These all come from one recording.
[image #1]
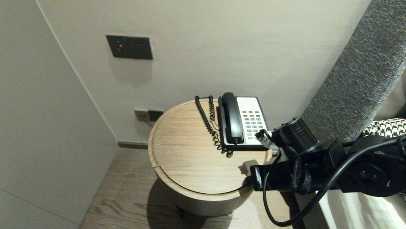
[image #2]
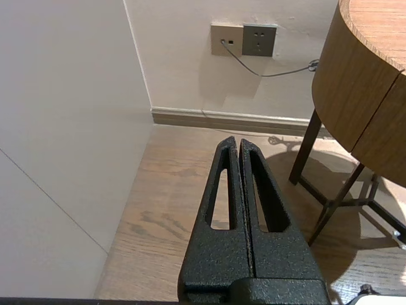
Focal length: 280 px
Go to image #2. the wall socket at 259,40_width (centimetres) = 8.8
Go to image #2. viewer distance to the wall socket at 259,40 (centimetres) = 76.2
